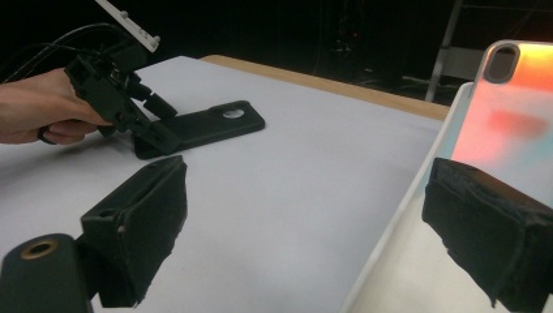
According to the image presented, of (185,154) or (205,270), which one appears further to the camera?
(185,154)

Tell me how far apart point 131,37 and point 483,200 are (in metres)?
0.33

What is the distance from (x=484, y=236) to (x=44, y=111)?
1.207ft

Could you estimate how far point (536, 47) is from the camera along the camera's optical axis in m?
0.22

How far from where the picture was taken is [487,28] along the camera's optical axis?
1491mm

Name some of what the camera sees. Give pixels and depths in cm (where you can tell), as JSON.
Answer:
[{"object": "wooden strip", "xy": [326, 82], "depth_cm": 55.3}, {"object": "white tray", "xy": [418, 215]}, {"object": "black phone case", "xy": [209, 127], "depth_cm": 36.9}, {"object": "white desk", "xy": [286, 189], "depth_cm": 28.4}]

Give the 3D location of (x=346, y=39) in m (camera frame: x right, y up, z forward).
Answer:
(0.485, 0.800, 1.946)

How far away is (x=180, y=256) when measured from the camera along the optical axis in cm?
22.6

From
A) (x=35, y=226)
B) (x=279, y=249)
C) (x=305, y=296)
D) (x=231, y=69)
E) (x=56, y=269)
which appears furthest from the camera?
(x=231, y=69)

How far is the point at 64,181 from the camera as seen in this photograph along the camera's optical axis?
0.30 meters

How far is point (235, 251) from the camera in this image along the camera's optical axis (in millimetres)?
228

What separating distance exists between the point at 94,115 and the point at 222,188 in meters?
0.16

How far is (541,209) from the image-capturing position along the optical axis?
0.203ft

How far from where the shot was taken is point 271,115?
41.1 centimetres

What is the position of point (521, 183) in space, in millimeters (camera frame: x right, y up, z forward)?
(227, -25, 261)

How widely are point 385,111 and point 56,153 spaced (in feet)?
1.44

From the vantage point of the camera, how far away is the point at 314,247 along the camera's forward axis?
228 mm

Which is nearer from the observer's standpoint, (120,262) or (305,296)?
(120,262)
